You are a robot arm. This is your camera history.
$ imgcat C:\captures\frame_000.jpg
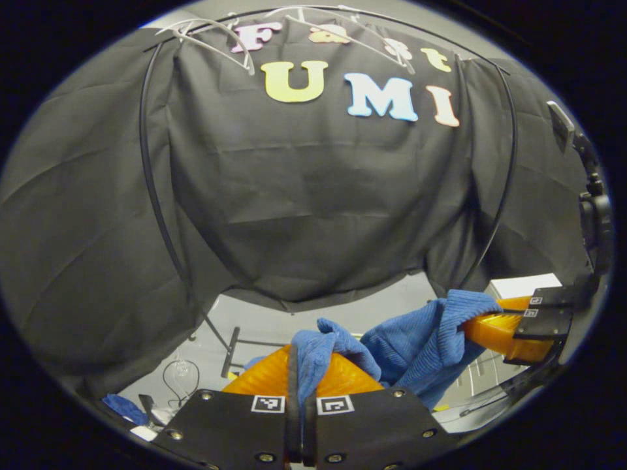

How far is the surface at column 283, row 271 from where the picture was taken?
It's 111.9 cm away.
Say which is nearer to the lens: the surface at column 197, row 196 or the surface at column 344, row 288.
Pretty sure it's the surface at column 197, row 196.
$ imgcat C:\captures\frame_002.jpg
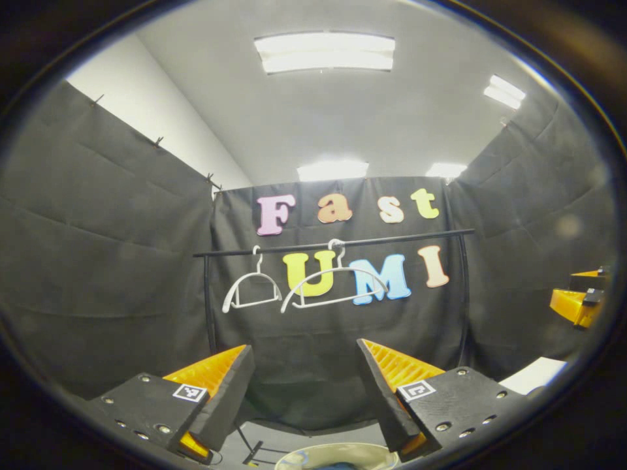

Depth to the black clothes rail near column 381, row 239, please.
60.7 cm.
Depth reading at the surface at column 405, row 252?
Depth: 121.0 cm.
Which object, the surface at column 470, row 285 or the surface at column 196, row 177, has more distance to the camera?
It's the surface at column 196, row 177.
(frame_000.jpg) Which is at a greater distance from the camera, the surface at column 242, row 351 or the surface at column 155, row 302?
The surface at column 242, row 351, I'd say.
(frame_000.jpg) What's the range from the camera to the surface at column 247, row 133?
79.2 cm from the camera.
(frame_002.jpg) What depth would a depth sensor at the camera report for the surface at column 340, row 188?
I'd say 149.9 cm.
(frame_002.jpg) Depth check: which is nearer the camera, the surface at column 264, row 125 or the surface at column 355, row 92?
I'd say the surface at column 355, row 92.
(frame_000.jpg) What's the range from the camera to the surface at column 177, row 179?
The camera is 84.5 cm from the surface at column 177, row 179.
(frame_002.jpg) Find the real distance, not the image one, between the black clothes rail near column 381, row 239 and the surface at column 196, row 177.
Estimated: 139.4 cm.
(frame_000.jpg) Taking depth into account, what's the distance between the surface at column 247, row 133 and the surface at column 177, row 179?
Straight line: 43.3 cm.
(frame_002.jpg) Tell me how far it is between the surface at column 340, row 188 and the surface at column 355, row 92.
approx 140.8 cm
